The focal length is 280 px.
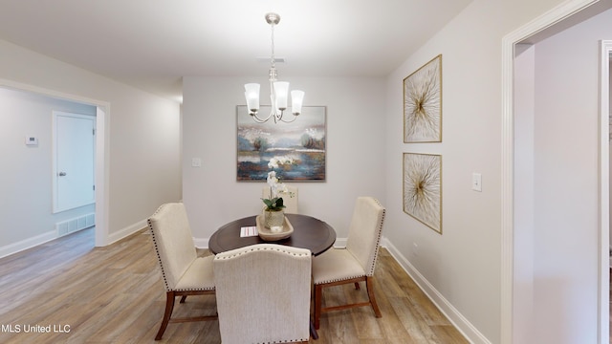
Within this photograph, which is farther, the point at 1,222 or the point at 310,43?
the point at 1,222

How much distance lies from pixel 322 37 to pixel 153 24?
1411 millimetres

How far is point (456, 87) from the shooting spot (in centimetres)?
211

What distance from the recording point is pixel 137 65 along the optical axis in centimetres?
329

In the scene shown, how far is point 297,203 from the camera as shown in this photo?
151 inches

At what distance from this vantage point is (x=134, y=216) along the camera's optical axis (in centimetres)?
453

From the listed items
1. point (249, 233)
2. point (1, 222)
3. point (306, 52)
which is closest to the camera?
point (249, 233)

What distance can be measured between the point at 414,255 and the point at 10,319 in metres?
3.60

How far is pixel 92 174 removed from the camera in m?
4.92

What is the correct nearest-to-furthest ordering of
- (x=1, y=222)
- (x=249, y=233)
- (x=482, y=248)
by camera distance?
(x=482, y=248), (x=249, y=233), (x=1, y=222)

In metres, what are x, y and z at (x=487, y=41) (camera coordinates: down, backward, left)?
(-0.84, -1.78, -1.17)

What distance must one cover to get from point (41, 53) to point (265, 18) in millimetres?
2675

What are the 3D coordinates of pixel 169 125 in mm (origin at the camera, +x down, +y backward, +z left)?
(-940, -5578, 2761)

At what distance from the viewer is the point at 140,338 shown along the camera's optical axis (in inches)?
78.7

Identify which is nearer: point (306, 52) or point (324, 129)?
point (306, 52)

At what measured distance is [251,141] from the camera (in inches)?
150

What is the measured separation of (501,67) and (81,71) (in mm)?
4464

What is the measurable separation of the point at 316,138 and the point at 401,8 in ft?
6.67

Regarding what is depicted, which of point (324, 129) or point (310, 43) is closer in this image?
point (310, 43)

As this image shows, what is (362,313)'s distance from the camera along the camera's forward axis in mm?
2297

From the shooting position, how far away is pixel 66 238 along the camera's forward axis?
4.27 m

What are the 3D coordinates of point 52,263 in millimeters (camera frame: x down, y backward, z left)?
(1105, -3332, 3073)

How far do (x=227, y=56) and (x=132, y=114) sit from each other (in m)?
2.44
